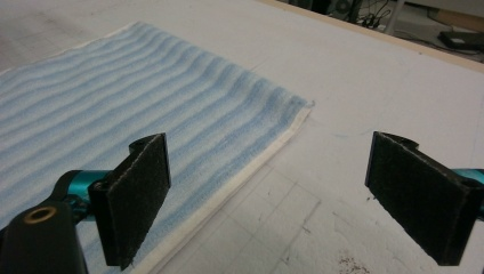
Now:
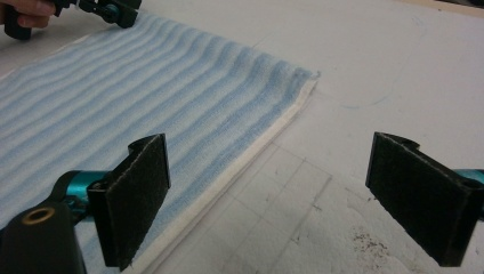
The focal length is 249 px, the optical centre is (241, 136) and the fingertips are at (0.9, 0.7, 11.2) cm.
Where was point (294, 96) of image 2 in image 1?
[289, 121]
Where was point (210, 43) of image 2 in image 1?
[212, 63]
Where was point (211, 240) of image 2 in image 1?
[204, 256]
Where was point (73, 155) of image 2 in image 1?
[68, 162]
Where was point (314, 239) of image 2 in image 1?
[303, 260]
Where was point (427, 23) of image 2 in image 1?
[410, 64]
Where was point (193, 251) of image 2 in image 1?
[186, 267]
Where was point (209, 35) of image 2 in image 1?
[211, 55]
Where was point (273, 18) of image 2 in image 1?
[271, 45]
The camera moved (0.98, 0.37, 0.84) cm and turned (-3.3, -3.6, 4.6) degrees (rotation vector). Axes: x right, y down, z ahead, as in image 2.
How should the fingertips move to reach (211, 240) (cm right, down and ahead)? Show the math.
Match in image 1: (204, 256)
Lens distortion: small
Corrected for the turn = (204, 256) rotated by (3.3, 3.6, -4.6) degrees = (229, 240)
Shift in x = 229 - 211 = 18 px
Pixels from centre = 229 - 241 = -12 px
Depth = (focal length * move right - pixels from centre * move ahead) / shift = (249 * 0.98 - (-12) * 0.84) / 18 = (244.02 - (-10.08)) / 18 = 254.1 / 18 = 14.1 cm
Right of the camera = (x - centre x) * depth / focal length = (211 - 241) * 14.1 / 249 = -1.7 cm
Down from the camera = (y - centre y) * depth / focal length = (240 - 136) * 14.1 / 249 = 5.9 cm
Offset = (right, down, depth) - fingertips = (-1.7, 5.9, 14.1) - (0.9, 0.7, 11.2) = (-2.6, 5.2, 2.9) cm
Between the fingers? no
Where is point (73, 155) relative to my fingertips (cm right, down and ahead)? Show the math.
Match in image 1: (68, 162)
Lens distortion: small
Corrected for the turn = (68, 162) rotated by (3.3, 3.6, -4.6) degrees = (93, 159)
Shift in x = 93 - 73 = 20 px
Pixels from centre = 93 - 241 = -148 px
Depth = (focal length * move right - pixels from centre * move ahead) / shift = (249 * 0.98 - (-148) * 0.84) / 20 = (244.02 - (-124.32)) / 20 = 368.34 / 20 = 18.4 cm
Right of the camera = (x - centre x) * depth / focal length = (73 - 241) * 18.4 / 249 = -12.4 cm
Down from the camera = (y - centre y) * depth / focal length = (155 - 136) * 18.4 / 249 = 1.4 cm
Offset = (right, down, depth) - fingertips = (-12.4, 1.4, 18.4) - (0.9, 0.7, 11.2) = (-13.3, 0.7, 7.2) cm
Between the fingers? no
